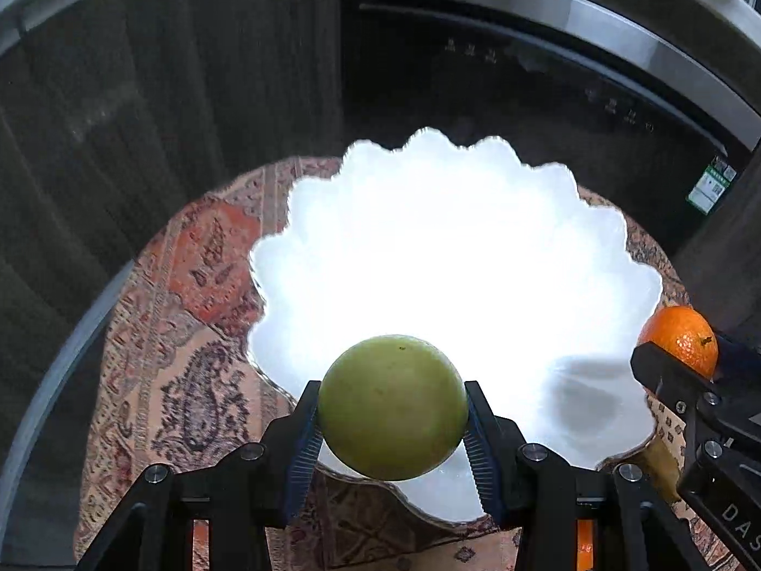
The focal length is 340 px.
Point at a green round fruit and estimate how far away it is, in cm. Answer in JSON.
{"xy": [391, 399], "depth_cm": 8.5}
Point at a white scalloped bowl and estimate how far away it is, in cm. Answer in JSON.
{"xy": [473, 251], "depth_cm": 27.4}
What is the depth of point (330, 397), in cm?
9.2
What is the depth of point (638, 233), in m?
0.319
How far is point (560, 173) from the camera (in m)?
0.248
